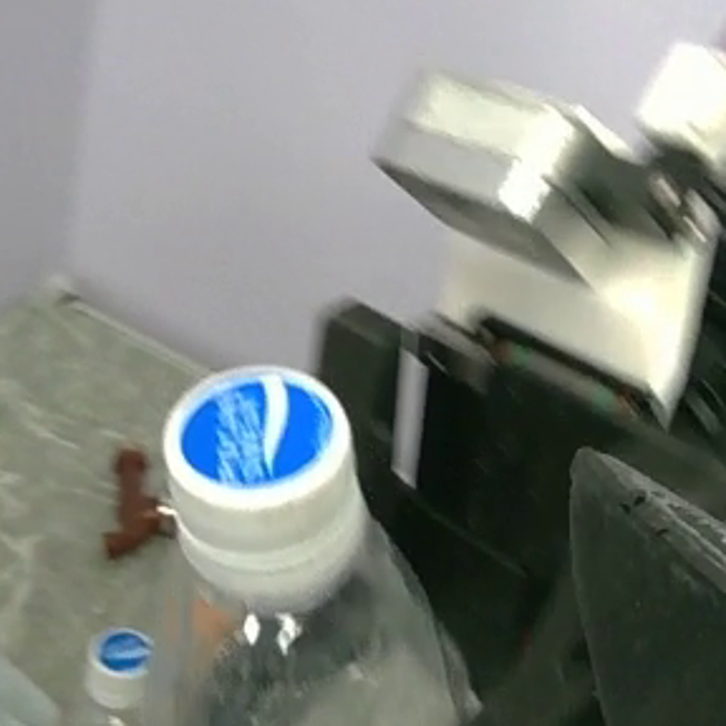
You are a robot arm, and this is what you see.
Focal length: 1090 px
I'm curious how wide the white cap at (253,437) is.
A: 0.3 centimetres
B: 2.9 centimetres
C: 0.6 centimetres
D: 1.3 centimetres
B
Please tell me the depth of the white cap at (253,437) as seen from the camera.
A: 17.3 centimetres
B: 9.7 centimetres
A
